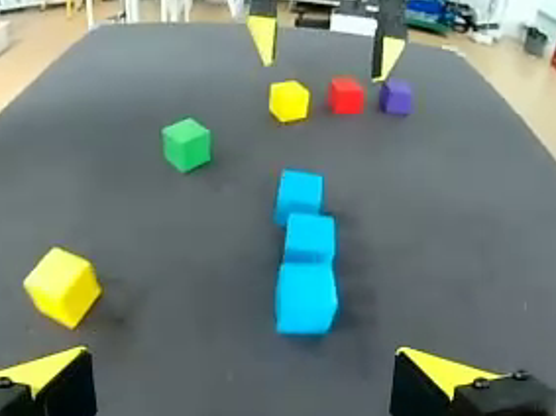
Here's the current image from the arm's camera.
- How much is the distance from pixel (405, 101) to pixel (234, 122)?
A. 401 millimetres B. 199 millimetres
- B.
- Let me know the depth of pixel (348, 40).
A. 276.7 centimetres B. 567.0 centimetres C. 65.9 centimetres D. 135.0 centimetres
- C.
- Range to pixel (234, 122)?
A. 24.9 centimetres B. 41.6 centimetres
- B.
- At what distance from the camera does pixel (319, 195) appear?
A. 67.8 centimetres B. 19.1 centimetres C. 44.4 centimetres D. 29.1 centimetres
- D.
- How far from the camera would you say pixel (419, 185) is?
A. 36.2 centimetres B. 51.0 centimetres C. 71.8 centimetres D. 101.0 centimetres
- A.
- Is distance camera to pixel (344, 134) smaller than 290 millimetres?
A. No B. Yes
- A.
